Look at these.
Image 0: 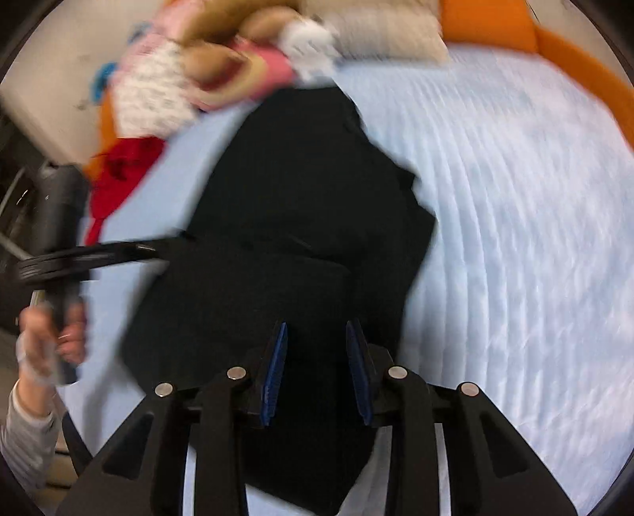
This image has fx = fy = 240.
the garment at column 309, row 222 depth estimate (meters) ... 0.17
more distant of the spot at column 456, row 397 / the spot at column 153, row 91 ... spot at column 153, row 91
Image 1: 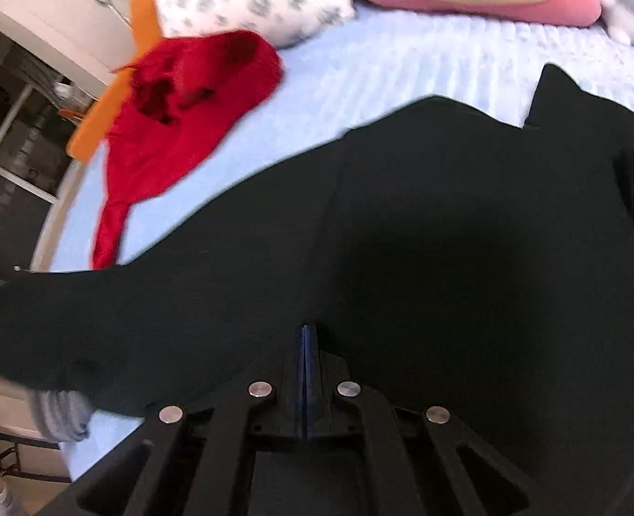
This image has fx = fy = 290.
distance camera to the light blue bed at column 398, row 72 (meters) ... 0.19
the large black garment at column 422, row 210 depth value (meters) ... 0.13
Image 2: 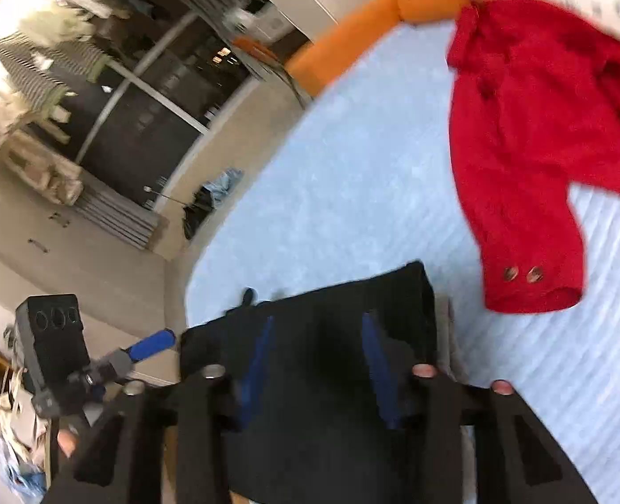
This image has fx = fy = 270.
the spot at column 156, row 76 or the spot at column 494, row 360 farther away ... spot at column 156, row 76
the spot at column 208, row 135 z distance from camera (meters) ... 2.12
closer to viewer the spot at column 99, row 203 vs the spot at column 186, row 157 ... spot at column 99, row 203
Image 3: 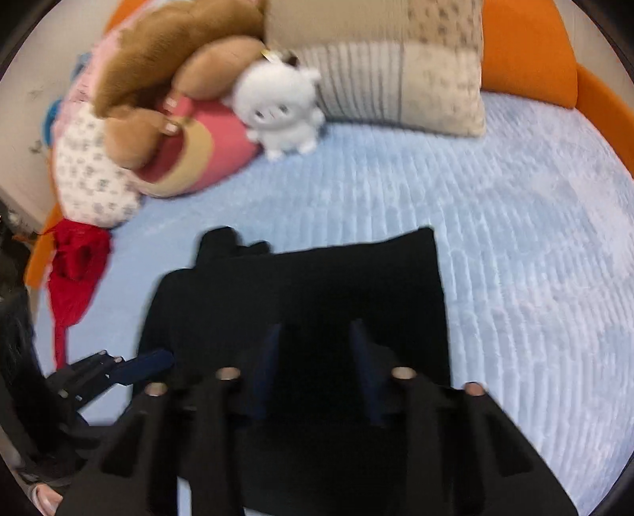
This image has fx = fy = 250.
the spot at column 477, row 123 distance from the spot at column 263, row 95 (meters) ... 0.32
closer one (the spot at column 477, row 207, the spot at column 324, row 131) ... spot at column 477, row 207
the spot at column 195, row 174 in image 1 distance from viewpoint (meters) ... 0.27
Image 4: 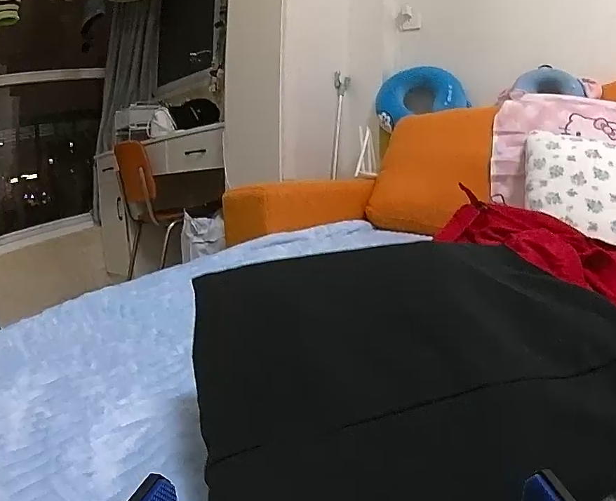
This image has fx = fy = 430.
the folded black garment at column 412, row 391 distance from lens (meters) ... 0.18
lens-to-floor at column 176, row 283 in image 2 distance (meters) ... 2.07
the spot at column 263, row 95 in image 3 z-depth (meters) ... 0.28
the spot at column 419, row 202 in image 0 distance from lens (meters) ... 0.20
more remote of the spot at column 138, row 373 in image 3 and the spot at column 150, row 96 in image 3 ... spot at column 150, row 96 in image 3
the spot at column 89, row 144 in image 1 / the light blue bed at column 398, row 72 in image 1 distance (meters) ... 1.04
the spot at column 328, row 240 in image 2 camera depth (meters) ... 0.41
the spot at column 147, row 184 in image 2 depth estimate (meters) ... 2.06
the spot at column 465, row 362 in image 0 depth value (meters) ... 0.13
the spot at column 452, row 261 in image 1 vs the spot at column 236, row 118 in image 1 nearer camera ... spot at column 452, row 261 in image 1
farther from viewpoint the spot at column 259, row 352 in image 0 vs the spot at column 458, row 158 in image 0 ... spot at column 458, row 158 in image 0
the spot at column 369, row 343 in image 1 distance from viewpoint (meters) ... 0.12
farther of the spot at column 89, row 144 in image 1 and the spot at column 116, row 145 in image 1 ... spot at column 89, row 144 in image 1
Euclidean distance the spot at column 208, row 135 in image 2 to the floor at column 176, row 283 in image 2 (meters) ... 1.30
